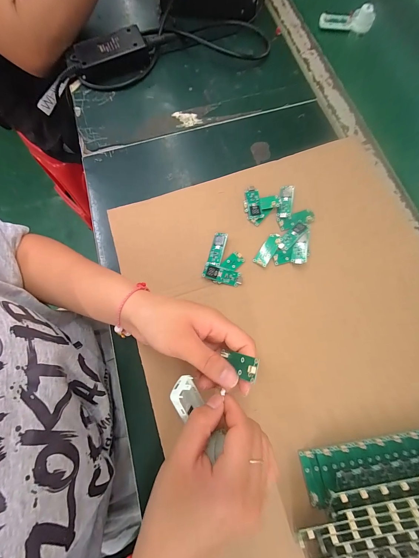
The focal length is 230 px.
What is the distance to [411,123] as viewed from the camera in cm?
58.8

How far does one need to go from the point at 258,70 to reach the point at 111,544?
777 mm

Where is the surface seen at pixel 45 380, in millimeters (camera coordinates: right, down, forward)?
(-136, 84, 189)

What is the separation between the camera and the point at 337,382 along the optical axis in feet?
0.91

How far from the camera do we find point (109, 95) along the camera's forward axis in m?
0.38

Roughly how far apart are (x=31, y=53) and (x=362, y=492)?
76.4 cm

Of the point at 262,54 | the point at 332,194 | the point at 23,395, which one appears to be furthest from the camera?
the point at 262,54

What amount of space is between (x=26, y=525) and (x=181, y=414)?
11.7 centimetres

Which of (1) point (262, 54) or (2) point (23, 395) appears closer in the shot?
(2) point (23, 395)

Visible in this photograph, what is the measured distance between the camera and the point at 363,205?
34.4cm

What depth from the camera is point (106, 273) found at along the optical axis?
24.5 centimetres

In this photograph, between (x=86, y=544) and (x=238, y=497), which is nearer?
(x=238, y=497)

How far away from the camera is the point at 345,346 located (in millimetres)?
289

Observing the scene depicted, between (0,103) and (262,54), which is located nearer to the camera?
(262,54)

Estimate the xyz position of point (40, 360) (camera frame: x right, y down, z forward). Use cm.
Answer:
(-14.0, 6.7, 19.0)

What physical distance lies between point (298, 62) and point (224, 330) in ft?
1.62

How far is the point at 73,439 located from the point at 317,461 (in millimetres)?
241

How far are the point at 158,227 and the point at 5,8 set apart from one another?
1.377ft

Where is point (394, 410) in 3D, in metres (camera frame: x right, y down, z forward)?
(0.204, 0.145, 0.270)

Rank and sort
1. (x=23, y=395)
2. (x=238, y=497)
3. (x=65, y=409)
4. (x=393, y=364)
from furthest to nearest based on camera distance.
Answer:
(x=393, y=364) > (x=65, y=409) > (x=23, y=395) > (x=238, y=497)

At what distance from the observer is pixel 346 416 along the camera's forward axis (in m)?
0.27

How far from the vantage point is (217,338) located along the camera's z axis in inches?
8.24

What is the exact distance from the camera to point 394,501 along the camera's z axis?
21.8 centimetres
